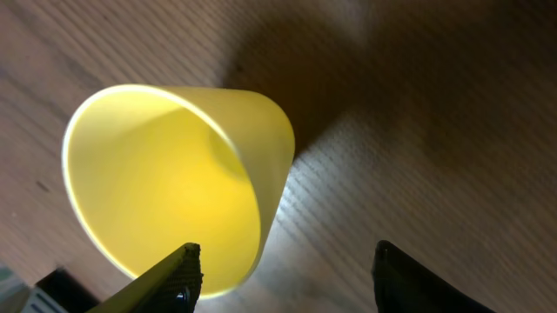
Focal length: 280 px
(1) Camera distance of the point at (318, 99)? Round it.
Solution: That's 15 cm.
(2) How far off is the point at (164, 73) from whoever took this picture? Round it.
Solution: Around 17 cm.
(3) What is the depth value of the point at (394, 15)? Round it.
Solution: Roughly 13 cm from the viewpoint.
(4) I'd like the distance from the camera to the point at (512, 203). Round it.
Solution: About 14 cm from the camera.
